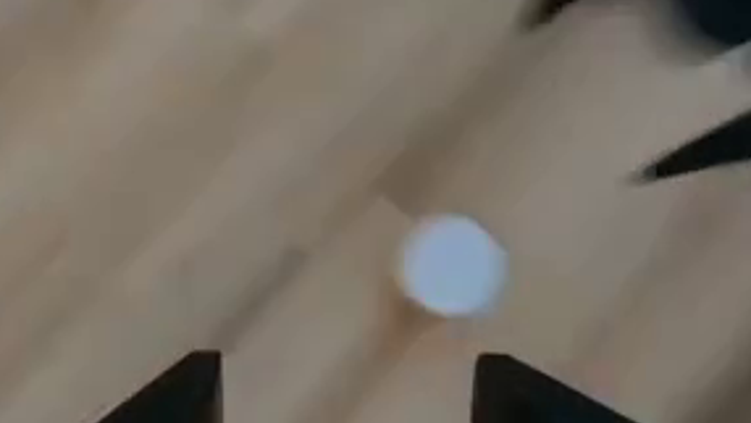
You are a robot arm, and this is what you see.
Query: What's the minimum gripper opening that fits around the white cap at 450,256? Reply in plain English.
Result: A gripper closing on the white cap at 450,256 needs an opening of about 4.8 centimetres.
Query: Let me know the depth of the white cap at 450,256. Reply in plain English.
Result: The camera sees the white cap at 450,256 at a depth of 38.4 centimetres.
